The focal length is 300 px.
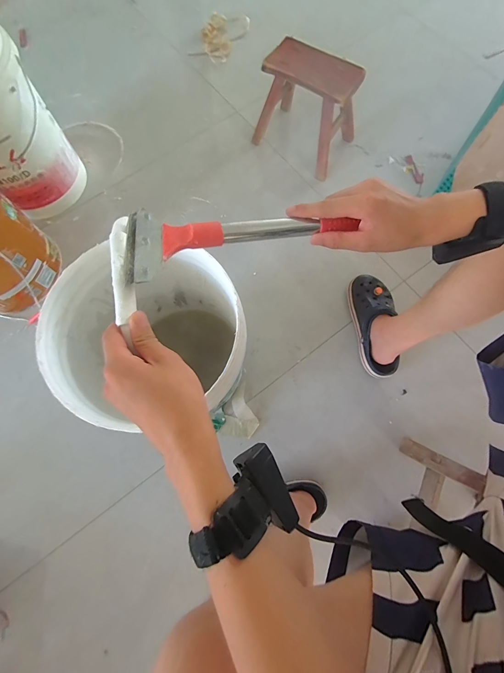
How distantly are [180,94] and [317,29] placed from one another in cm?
93.7

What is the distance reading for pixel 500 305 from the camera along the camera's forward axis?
461mm

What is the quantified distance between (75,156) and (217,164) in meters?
0.44

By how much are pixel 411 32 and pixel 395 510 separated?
5.353 ft

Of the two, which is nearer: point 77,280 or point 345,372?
point 77,280

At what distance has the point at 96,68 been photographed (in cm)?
110.3

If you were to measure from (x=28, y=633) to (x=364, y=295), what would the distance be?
45.33 inches

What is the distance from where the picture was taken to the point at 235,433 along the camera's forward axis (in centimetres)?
75.4

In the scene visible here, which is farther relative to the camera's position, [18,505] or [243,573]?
[18,505]

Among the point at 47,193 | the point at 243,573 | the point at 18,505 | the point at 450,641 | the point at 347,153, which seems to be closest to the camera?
the point at 243,573

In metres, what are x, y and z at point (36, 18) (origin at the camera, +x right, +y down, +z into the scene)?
(-0.876, -1.292, 1.207)

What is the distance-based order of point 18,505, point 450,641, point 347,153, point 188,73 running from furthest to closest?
point 188,73, point 347,153, point 18,505, point 450,641

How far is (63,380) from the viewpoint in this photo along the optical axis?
435mm

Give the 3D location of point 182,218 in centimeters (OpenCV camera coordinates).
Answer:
(-21.3, -36.2, 90.9)

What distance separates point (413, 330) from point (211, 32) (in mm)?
1365

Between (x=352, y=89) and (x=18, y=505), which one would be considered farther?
(x=352, y=89)

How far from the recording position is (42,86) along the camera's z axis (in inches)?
43.38

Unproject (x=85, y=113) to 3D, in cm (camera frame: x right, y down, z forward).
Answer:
(-59.3, -79.2, 105.7)

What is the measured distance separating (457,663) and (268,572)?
21.7 centimetres

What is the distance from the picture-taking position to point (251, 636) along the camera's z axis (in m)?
0.19

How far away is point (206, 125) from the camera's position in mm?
1052

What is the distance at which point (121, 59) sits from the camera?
1.11m

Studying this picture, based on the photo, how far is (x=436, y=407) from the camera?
2.451 ft
